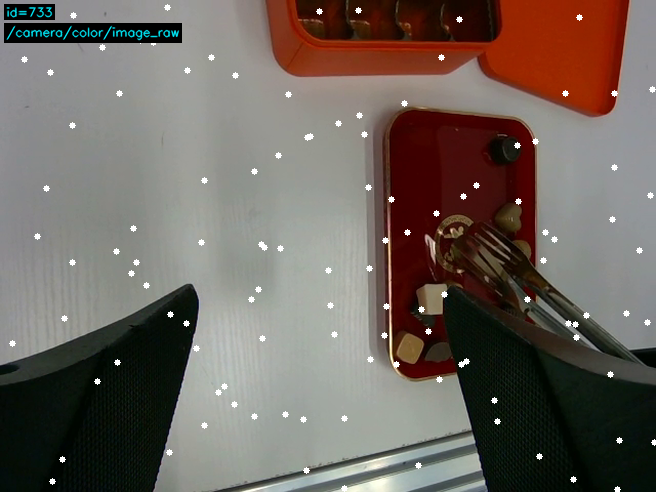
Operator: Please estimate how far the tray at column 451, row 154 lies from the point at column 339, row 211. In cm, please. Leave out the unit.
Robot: 12.7
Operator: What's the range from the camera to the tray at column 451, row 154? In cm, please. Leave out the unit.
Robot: 38.1
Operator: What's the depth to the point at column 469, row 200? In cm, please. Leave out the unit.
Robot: 39.0
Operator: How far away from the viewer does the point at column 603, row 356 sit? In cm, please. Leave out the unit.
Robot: 8.3
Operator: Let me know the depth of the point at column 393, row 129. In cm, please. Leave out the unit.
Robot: 35.0
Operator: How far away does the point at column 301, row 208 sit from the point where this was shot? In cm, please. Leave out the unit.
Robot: 33.2
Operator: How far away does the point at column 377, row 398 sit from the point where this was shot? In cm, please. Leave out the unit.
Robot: 36.2
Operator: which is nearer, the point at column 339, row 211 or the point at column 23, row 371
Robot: point at column 23, row 371
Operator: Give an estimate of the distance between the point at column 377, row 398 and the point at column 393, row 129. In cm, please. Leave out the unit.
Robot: 23.9
